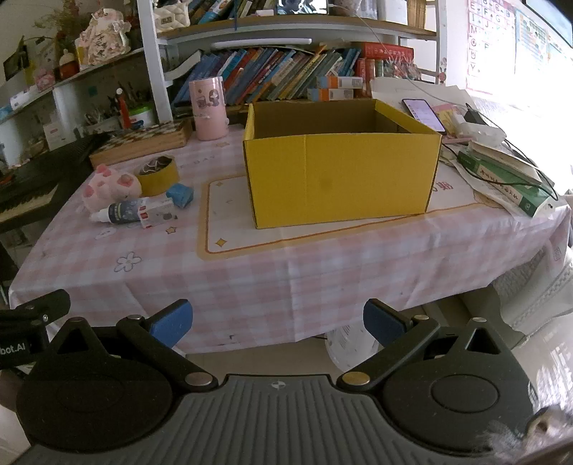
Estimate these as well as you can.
From the camera, how far is point (x=139, y=128)?
75.9 centimeters.
Estimate the distance between the camera and point (x=146, y=231).
36.0 centimeters.
Please report the distance between the lens and point (x=218, y=117).
62.1 centimeters.
distance camera point (x=96, y=348)
6.0 centimeters.
Which one is farther, camera-wise: point (x=449, y=112) or point (x=207, y=214)?
Point (x=449, y=112).
From the camera, how far is point (x=145, y=291)?
30.1 centimeters.
